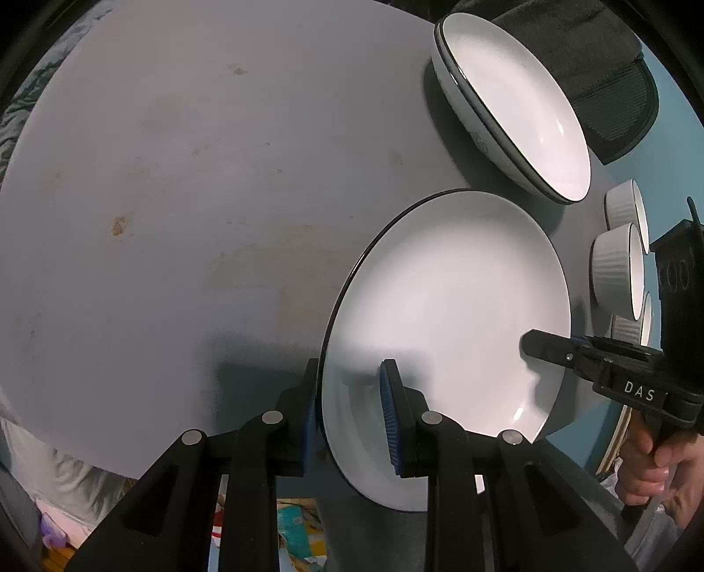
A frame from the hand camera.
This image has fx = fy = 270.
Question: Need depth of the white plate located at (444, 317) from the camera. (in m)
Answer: approximately 0.13 m

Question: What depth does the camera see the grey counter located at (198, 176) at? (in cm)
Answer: approximately 10 cm

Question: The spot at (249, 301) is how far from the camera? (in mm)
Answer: approximately 107 mm

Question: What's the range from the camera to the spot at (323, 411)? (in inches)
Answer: approximately 4 in

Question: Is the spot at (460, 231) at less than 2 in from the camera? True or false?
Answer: false

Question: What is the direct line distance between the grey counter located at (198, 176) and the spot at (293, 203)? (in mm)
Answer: approximately 46 mm

